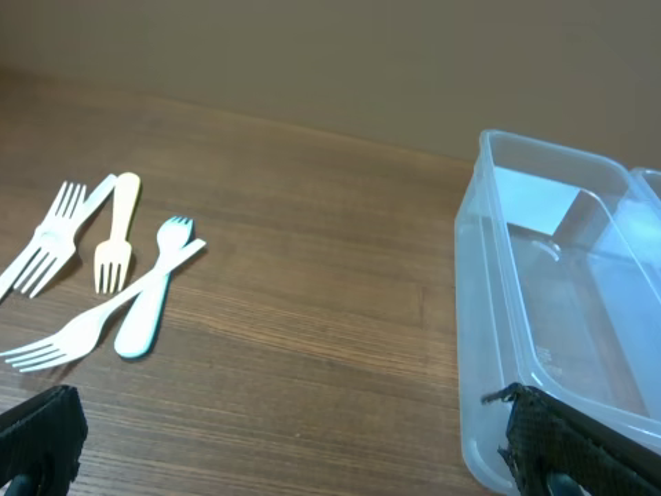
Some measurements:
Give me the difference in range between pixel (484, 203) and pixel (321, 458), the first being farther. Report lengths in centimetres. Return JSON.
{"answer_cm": 10.6}

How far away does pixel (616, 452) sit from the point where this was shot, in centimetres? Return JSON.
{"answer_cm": 6.8}

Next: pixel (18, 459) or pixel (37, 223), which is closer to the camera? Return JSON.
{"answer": "pixel (18, 459)"}

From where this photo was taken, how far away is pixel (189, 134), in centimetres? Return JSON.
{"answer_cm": 52.9}

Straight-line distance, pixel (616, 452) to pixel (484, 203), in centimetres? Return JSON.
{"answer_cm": 30.5}

